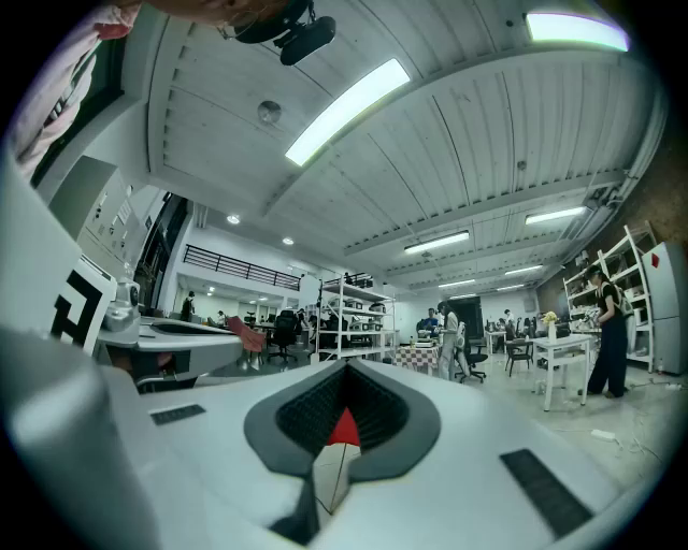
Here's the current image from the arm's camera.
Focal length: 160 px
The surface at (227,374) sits 75.5 inches from the camera.
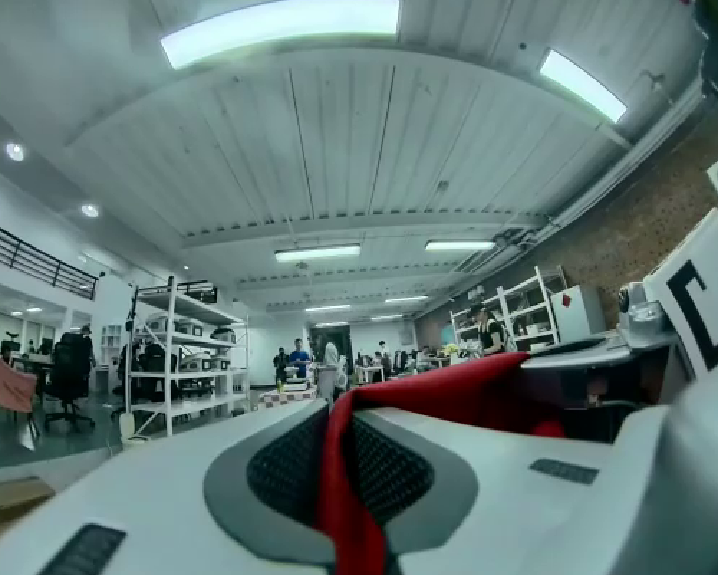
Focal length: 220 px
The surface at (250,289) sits 177.6 inches from the camera.
